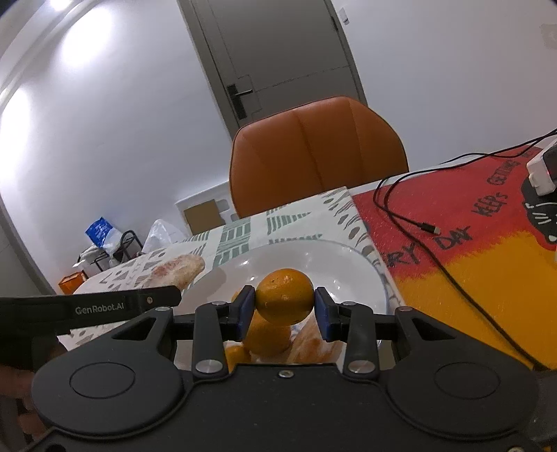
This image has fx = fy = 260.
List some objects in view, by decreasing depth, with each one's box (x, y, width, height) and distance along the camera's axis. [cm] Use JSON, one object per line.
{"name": "orange box", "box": [58, 271, 29, 24], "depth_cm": 178.7}
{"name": "black metal rack", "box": [93, 230, 50, 41], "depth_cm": 175.1}
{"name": "brown cardboard box", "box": [184, 199, 41, 36], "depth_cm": 170.1}
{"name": "blue plastic package", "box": [86, 217, 27, 31], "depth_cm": 157.9}
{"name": "clear plastic bag", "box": [142, 219, 45, 35], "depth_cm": 157.4}
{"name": "gray door", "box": [191, 0, 174, 129], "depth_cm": 131.7}
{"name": "brown leather chair", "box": [229, 97, 179, 121], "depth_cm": 69.4}
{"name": "white plate", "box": [174, 241, 213, 128], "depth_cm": 22.3}
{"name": "bread piece", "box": [286, 312, 57, 52], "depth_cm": 17.3}

